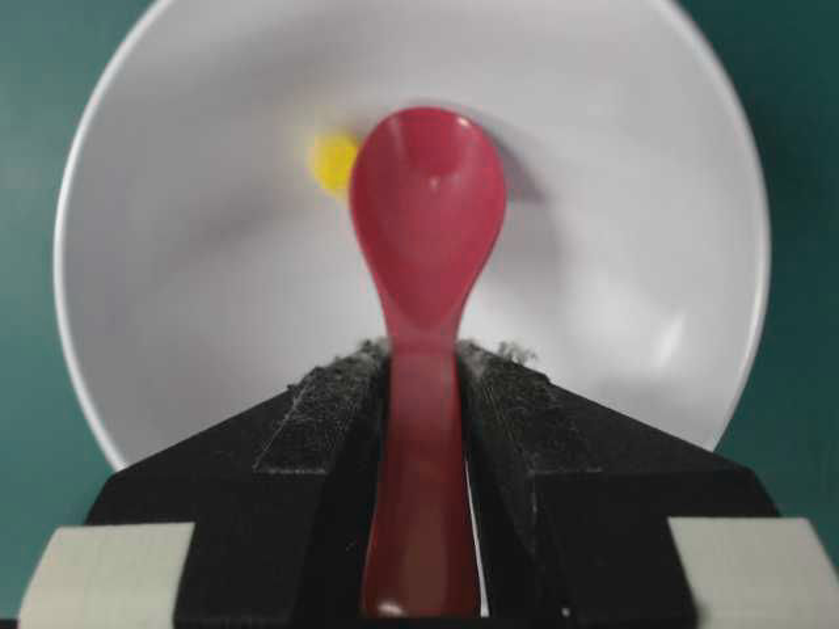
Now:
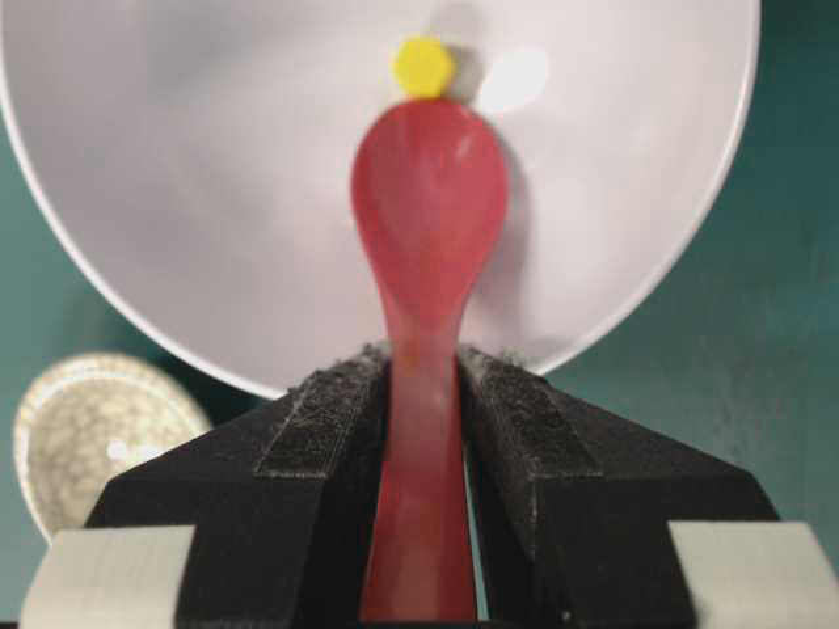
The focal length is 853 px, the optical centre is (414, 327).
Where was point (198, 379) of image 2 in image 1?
hidden
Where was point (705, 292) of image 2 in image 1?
hidden
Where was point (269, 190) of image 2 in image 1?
hidden
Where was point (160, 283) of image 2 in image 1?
hidden
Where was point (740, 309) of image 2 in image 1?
hidden
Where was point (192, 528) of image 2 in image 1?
on the gripper
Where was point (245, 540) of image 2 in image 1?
on the gripper
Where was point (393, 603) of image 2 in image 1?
moved
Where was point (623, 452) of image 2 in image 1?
on the gripper
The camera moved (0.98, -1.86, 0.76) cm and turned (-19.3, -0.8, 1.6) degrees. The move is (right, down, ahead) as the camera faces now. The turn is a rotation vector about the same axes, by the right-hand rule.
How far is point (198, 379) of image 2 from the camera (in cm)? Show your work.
In image 1: hidden, so can't triangulate
Depth by eye ≈ 26.2 cm
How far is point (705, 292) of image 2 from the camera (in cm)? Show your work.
In image 1: hidden, so can't triangulate
Depth by eye ≈ 23.9 cm
